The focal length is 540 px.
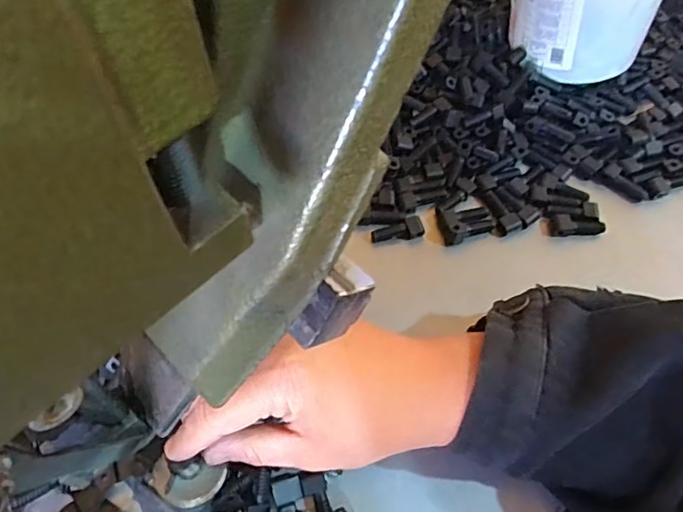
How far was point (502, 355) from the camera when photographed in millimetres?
256

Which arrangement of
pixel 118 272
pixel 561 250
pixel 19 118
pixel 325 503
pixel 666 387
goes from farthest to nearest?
1. pixel 561 250
2. pixel 325 503
3. pixel 666 387
4. pixel 118 272
5. pixel 19 118

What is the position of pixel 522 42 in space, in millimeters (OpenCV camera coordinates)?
(144, -170, 431)

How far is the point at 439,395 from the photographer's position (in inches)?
9.66

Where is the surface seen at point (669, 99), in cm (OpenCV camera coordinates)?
(25.7, -12.3, 42.9)

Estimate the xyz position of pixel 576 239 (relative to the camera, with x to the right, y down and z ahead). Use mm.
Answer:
(165, -12, 384)

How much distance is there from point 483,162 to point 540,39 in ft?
0.367

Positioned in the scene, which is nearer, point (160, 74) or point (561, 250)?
point (160, 74)

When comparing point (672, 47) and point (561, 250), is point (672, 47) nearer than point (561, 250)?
No

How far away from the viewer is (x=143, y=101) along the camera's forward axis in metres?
0.071

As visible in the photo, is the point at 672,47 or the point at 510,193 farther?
the point at 672,47

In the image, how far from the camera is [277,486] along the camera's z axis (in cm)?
29.2

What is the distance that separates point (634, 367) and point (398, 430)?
0.359ft

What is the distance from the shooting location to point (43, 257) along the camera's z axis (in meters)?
0.071

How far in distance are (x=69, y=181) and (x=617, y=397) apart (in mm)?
247

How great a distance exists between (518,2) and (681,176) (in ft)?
0.577

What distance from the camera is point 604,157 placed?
1.314 ft

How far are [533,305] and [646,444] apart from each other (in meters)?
0.079

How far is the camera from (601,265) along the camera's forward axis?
37.4cm

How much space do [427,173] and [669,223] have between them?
17.5cm

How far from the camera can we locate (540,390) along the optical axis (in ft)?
0.813

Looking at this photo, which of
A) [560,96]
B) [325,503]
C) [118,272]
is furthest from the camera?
[560,96]

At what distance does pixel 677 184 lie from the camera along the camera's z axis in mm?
394
